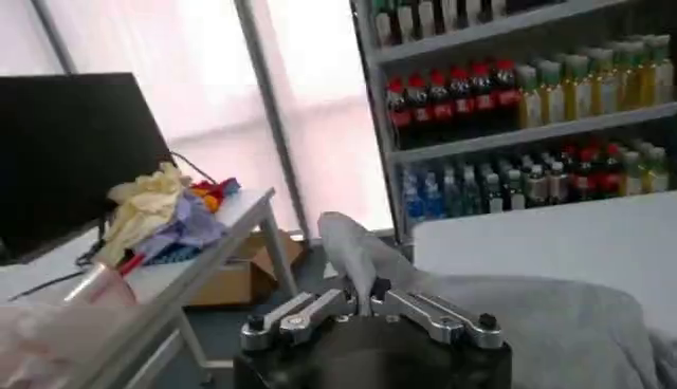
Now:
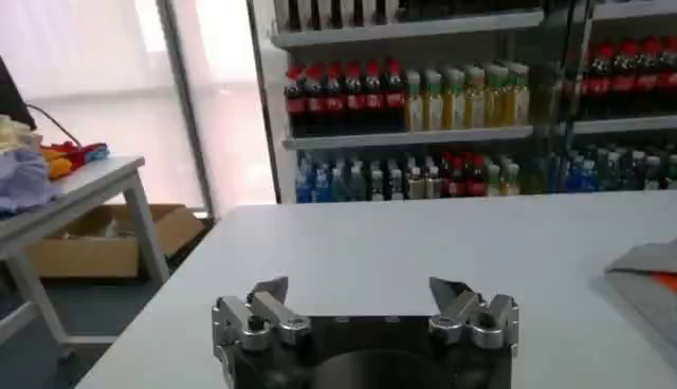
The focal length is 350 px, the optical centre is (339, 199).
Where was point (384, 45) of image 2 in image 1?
[480, 45]
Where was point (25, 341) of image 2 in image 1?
[170, 367]
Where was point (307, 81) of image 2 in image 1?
[409, 93]
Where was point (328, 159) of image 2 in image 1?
[434, 167]
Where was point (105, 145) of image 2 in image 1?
[235, 179]
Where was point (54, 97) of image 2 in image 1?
hidden
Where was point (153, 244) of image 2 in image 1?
[285, 268]
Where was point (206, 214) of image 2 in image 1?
[302, 236]
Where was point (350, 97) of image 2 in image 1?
[459, 101]
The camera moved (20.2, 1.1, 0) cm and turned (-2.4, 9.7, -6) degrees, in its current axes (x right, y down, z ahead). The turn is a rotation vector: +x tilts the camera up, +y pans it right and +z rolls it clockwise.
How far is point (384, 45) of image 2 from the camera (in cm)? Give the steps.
Match in image 1: (480, 45)
Lens distortion: small
With the camera's turn undone = (480, 45) rotated by (2.4, -9.7, 6) degrees = (432, 48)
Parallax in x = 432 − 384 = 48 px
Pixels from centre = 432 − 339 = 93 px
Depth = (focal length × move right − pixels from centre × move ahead) / parallax = (350 × 20.2 − 93 × 0) / 48 = (7070 − 0) / 48 = 7070 / 48 = 147.3 cm
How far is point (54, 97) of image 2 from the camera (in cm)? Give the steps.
Match in image 1: hidden, so can't triangulate
Depth ≈ 196.8 cm
